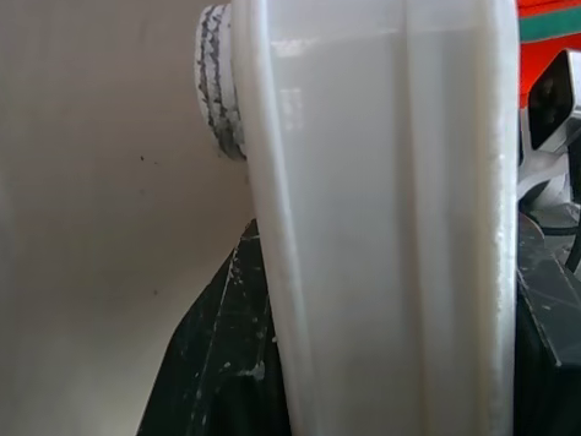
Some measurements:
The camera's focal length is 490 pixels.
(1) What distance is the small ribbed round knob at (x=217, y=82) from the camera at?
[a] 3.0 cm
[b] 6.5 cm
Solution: b
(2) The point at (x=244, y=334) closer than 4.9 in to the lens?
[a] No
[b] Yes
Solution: b
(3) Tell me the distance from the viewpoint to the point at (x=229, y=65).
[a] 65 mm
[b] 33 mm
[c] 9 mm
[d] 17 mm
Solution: a
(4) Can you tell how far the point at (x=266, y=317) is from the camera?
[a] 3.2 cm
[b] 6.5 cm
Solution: b
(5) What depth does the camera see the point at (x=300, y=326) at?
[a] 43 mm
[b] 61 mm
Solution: b
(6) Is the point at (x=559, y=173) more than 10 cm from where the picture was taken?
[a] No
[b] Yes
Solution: b
